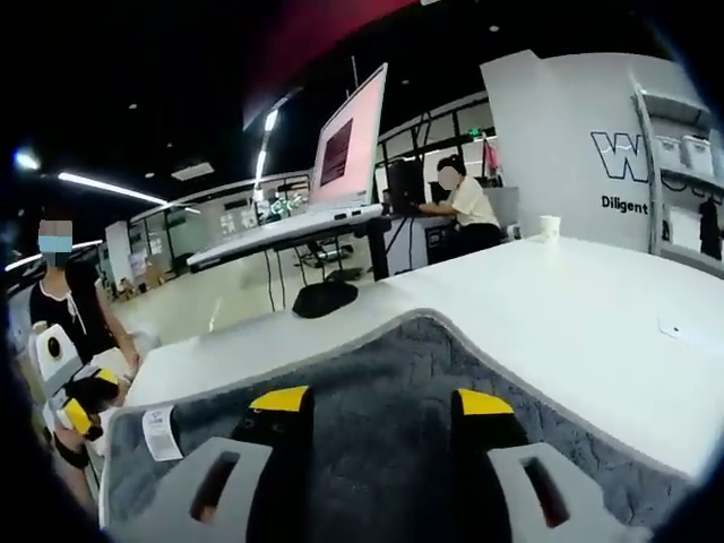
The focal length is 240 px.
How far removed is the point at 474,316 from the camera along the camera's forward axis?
25.6 centimetres

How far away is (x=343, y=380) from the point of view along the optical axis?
17.4cm

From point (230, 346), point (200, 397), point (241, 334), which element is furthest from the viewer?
point (241, 334)

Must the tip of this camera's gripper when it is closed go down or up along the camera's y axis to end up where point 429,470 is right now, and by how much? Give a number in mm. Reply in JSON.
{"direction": "down", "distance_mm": 45}

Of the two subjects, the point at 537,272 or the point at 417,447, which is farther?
the point at 537,272

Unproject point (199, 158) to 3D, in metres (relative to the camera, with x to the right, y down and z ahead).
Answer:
(-3.358, -2.348, 3.151)

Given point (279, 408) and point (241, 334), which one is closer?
point (279, 408)

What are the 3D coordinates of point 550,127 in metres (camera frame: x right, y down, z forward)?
(1.676, -1.493, 1.461)

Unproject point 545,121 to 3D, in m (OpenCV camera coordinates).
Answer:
(1.644, -1.559, 1.467)

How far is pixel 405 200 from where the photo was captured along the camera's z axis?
8.011ft

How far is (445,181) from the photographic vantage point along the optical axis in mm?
1819

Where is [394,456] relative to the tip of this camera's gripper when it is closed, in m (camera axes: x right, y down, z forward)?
(-0.001, 0.043, -0.019)

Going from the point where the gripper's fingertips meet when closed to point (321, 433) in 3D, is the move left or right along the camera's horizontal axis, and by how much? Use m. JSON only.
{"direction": "left", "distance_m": 0.046}

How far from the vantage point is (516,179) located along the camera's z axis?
1.968 metres

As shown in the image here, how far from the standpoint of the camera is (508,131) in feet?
5.963

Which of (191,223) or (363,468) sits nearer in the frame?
(363,468)

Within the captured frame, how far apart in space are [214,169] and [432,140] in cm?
441.1

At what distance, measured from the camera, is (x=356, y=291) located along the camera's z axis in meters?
0.355

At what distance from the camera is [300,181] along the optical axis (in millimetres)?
5103

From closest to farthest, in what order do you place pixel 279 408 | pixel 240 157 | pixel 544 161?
pixel 279 408, pixel 544 161, pixel 240 157

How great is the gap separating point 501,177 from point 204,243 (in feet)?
18.651

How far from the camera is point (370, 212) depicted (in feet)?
1.014

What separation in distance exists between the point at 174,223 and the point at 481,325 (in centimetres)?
611.1

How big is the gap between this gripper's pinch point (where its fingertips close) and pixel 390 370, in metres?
0.053

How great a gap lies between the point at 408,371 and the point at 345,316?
0.471 ft

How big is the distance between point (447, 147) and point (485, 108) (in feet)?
3.233

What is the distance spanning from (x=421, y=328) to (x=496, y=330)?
0.086m
